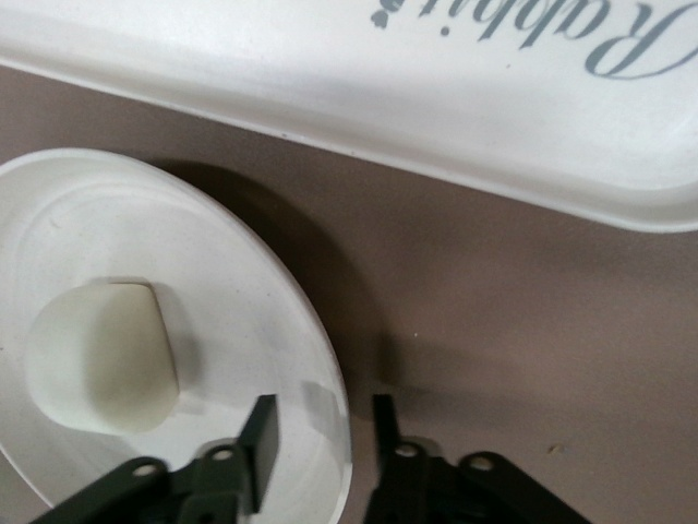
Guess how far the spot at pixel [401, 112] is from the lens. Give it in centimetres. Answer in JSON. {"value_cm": 13.0}
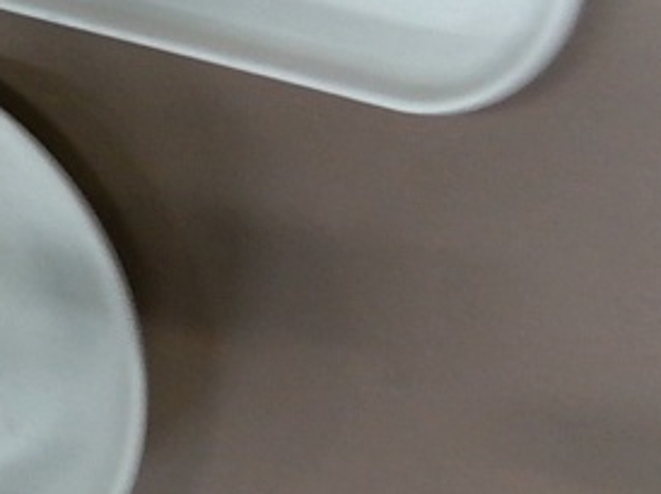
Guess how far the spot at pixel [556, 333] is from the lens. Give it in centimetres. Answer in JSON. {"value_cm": 26.5}
